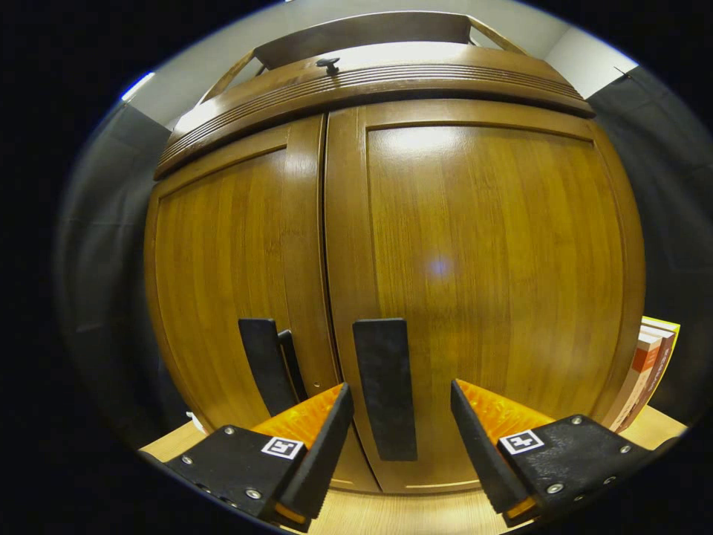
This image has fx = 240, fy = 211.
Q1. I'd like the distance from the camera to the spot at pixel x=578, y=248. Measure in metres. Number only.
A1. 0.127

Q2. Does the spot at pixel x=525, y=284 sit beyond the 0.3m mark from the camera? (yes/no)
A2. no

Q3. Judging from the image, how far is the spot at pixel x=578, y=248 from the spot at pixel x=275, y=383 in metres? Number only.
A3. 0.270

